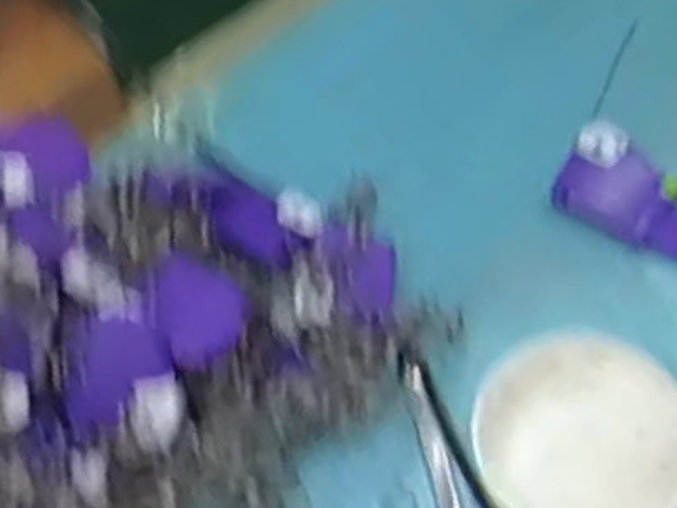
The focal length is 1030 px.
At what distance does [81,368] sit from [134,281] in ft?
0.159

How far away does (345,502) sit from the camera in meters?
0.501

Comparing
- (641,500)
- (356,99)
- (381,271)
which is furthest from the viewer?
(356,99)

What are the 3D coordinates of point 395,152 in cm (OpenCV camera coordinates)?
(3.4, -6.0, 61.2)

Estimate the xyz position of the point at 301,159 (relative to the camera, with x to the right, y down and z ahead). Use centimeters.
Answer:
(-2.1, -5.6, 61.3)

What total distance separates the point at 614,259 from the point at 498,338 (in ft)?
0.291

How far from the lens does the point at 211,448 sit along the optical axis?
1.582 ft

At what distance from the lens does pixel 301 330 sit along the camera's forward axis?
526 mm

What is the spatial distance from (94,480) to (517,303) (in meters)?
0.234

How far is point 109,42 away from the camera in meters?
0.619

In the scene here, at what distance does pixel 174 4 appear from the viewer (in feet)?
3.469

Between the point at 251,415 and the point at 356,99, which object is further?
the point at 356,99

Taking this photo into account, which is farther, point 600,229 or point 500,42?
point 500,42

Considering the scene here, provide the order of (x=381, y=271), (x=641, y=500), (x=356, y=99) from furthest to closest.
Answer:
1. (x=356, y=99)
2. (x=381, y=271)
3. (x=641, y=500)

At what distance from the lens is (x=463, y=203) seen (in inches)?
23.20

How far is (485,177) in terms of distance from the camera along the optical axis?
59.9cm

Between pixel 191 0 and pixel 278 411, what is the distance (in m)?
0.641

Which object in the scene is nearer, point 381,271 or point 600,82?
point 381,271

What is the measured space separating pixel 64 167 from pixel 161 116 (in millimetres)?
86

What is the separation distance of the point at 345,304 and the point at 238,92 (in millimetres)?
180

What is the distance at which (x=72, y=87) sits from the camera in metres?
0.603

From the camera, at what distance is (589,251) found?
0.573 m

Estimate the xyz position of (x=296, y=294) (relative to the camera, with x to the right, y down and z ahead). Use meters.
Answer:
(-0.021, 0.021, 0.532)
